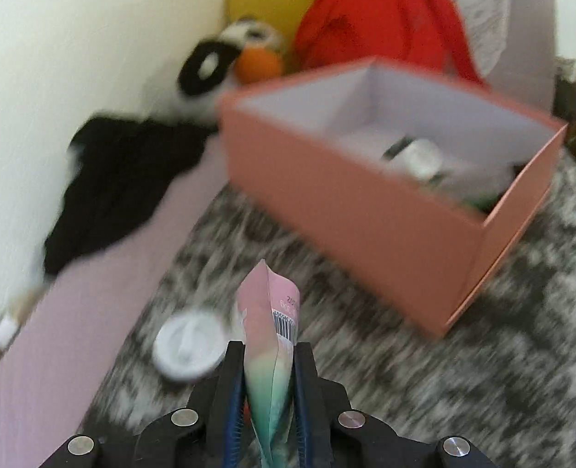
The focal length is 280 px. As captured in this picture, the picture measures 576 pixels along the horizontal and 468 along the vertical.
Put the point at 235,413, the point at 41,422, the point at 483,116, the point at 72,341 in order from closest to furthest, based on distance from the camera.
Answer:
the point at 235,413 → the point at 41,422 → the point at 72,341 → the point at 483,116

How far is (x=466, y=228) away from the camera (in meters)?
0.19

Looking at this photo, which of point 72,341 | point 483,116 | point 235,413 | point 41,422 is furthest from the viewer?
point 483,116

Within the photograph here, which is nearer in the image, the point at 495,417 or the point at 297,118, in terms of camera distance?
the point at 495,417

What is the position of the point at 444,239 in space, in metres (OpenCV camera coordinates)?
(0.121, 0.002, 0.210)

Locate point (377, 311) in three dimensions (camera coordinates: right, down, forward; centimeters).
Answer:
(8.8, 7.5, 27.9)

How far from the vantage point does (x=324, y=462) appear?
5.6 cm

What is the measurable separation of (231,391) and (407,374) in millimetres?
204

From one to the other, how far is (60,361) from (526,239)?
0.63 meters

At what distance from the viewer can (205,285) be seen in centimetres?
31.3

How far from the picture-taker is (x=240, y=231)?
37.7cm

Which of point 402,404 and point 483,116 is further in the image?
point 483,116

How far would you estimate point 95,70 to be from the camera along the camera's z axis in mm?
404

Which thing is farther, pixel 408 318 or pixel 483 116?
pixel 483 116

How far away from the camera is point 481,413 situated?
0.19 metres

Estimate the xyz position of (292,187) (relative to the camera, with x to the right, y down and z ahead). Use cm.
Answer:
(0.5, -4.9, 31.7)

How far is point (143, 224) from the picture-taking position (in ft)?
1.34

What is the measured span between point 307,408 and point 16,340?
1.379 feet

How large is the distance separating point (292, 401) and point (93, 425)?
233mm

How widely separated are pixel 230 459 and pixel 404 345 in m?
0.23

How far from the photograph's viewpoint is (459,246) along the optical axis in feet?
0.66

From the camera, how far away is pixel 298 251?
34.6cm

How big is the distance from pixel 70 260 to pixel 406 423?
0.47 m
